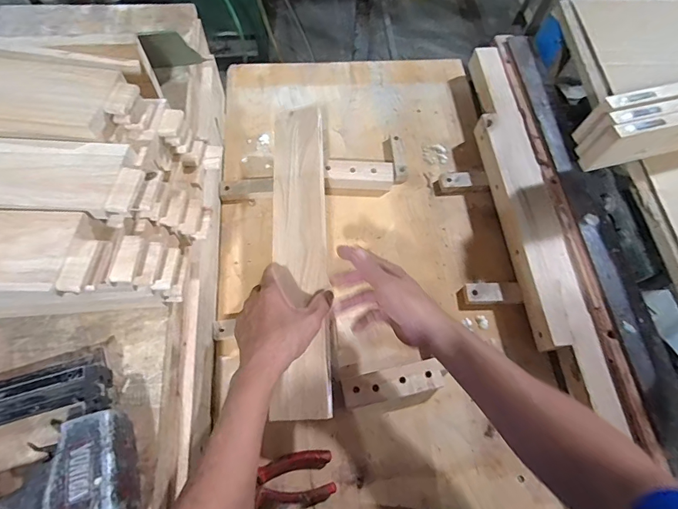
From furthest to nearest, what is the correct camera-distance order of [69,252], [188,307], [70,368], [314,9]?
1. [314,9]
2. [188,307]
3. [70,368]
4. [69,252]

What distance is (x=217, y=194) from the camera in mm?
657

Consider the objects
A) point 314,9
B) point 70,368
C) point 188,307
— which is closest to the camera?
point 70,368

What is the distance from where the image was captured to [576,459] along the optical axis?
38.4cm

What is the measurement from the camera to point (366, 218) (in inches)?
26.95

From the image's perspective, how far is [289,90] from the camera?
78.1cm

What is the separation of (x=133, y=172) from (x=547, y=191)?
593 millimetres

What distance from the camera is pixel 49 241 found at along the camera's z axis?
0.338 m

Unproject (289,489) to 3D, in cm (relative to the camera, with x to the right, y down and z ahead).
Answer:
(-6.3, 30.0, 52.5)

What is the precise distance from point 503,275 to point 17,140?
0.651m

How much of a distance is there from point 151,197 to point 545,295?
530 mm

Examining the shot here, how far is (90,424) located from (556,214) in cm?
65.8

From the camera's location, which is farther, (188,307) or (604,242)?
(604,242)

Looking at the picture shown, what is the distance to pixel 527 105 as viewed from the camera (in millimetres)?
698

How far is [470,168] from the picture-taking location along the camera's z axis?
727mm

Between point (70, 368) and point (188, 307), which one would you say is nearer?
point (70, 368)

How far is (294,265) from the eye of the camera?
56.2 cm

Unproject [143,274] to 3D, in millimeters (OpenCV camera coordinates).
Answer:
(-194, 19, 396)

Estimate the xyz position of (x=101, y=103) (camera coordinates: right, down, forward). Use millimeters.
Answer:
(-227, -146, 377)

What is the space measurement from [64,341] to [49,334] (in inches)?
0.73

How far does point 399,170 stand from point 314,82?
271mm

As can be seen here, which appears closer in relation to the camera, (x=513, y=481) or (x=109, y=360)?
(x=109, y=360)

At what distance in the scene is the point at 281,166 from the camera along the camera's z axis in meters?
0.619
